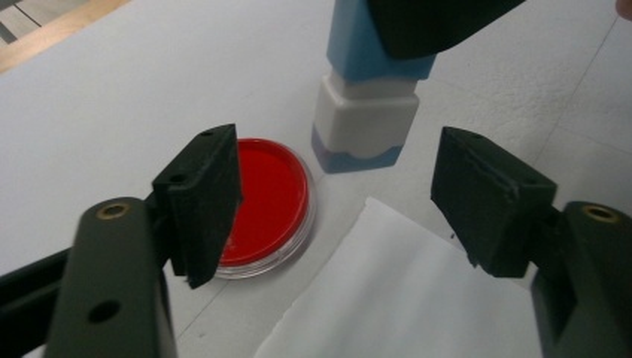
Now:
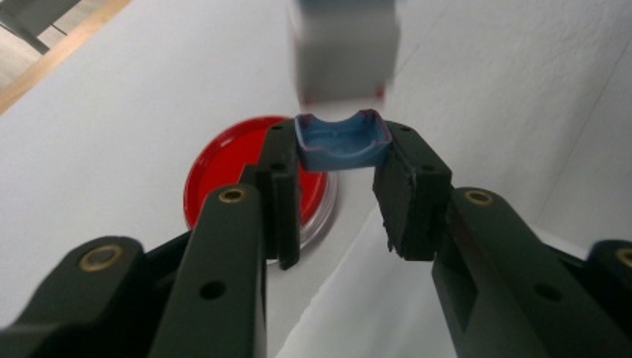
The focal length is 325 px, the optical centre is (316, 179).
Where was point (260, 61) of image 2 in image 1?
[250, 86]
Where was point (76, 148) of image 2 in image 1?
[48, 143]
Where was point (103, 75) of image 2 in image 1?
[85, 73]
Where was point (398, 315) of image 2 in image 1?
[363, 332]
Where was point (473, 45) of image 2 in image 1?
[441, 101]
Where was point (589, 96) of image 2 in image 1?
[529, 157]
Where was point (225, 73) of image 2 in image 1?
[216, 91]
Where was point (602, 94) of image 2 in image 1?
[539, 158]
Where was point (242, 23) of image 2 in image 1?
[236, 47]
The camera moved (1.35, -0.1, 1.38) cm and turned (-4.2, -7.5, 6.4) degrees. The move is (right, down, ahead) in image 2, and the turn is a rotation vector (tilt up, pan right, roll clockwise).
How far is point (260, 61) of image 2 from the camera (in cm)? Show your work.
Same point in image 1: (250, 86)
Lens distortion: small
With the camera's turn undone = (250, 86) rotated by (4.2, 7.5, -6.4) degrees = (281, 67)
Parallax in x = 281 - 260 = 21 px
Pixels from centre = 281 - 316 = -35 px
Depth = (focal length · move right - pixels from centre · move ahead) / parallax = (325 · 1.35 - (-35) · 1.38) / 21 = (438.75 - (-48.3)) / 21 = 487.05 / 21 = 23.2 cm
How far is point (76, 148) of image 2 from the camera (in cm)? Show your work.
Same point in image 1: (48, 143)
Lens distortion: small
With the camera's turn undone = (48, 143) rotated by (4.2, 7.5, -6.4) degrees = (108, 149)
Parallax in x = 108 - 76 = 32 px
Pixels from centre = 108 - 316 = -208 px
Depth = (focal length · move right - pixels from centre · move ahead) / parallax = (325 · 1.35 - (-208) · 1.38) / 32 = (438.75 - (-287.04)) / 32 = 725.79 / 32 = 22.7 cm
